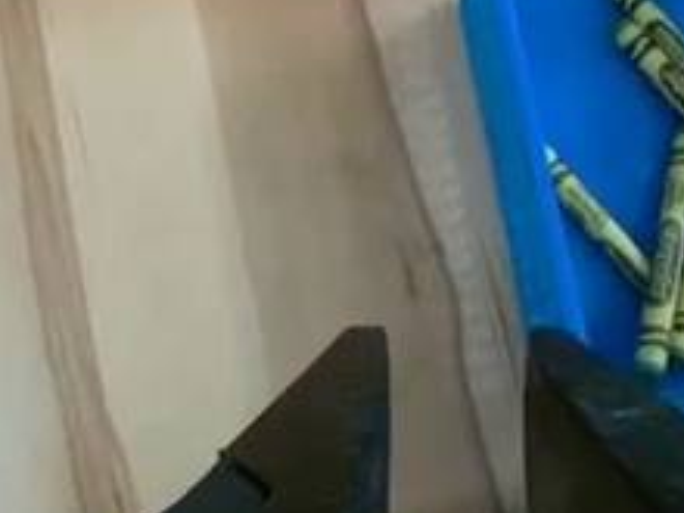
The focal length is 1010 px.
Prompt: What distance separates point [1, 10] from the camera, in centimetres?
Response: Approx. 28.4 cm.

Prompt: Distance from camera: which is greater, point [645, 483] or point [225, 439]?
Response: Point [225, 439].

Prompt: Where along the depth axis is point [623, 328], counting from the camera, in centimetres?
Response: Approx. 29.3 cm.

Prompt: If you measured straight from point [82, 324] to point [645, 483] with a ruler, what would you get, in centimetres?
Response: Approx. 21.7 cm.

